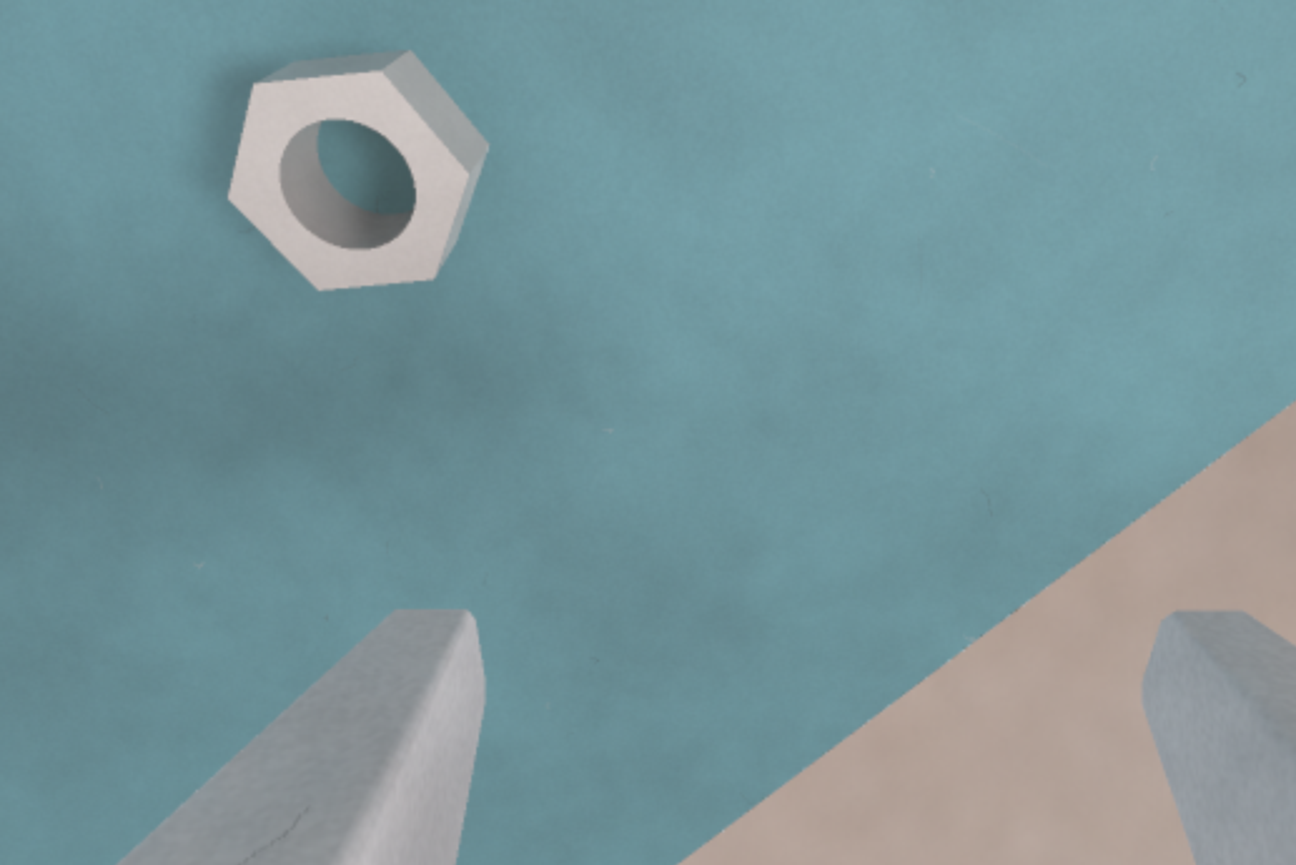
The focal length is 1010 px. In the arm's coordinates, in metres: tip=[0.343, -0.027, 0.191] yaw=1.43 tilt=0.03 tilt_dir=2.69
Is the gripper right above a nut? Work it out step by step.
Nut: at (317, 209)
Where the gripper would land: (763, 267)
Error right in the picture ~ -0.072 m
Error up in the picture ~ 0.014 m
Picture right, in the arm's axes = (cos(yaw), sin(yaw)) = (cos(1.43), sin(1.43)) = (0.140, 0.990)
Picture up, in the arm's axes = (-sin(yaw), cos(yaw)) = (-0.990, 0.140)
Move = error right * picture right + error up * picture up = -0.072 * (0.140, 0.990) + 0.014 * (-0.990, 0.140) = (-0.024, -0.069) m
Target = tip + move = (0.343, -0.027) + (-0.024, -0.069) = (0.319, -0.096) m
Length of the move = sqrt((-0.024)**2 + (-0.069)**2) = 0.073 m
Lined up (within 0.02 m)? 0.073 >= 0.02, so no
